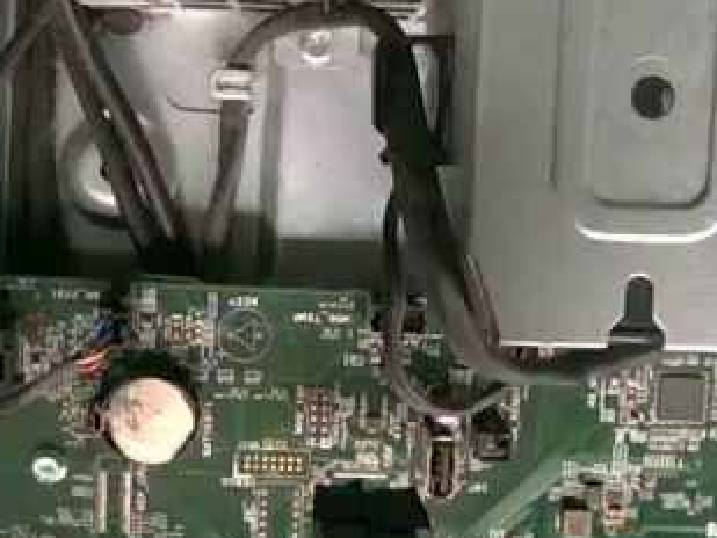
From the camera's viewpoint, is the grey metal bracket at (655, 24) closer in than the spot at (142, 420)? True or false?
true
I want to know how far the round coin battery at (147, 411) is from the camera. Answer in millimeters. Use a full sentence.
In this image, the depth of the round coin battery at (147, 411) is roughly 210 mm.
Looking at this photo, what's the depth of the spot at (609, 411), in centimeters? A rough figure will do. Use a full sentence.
The distance from the camera to the spot at (609, 411) is 22 cm.
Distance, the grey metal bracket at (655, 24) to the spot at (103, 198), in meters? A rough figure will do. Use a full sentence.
A straight line from the grey metal bracket at (655, 24) to the spot at (103, 198) would be 0.14 m long.
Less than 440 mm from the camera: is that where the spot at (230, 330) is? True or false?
true
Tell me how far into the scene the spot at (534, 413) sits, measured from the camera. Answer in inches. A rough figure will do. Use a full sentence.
From the viewpoint of this photo, the spot at (534, 413) is 9 in away.
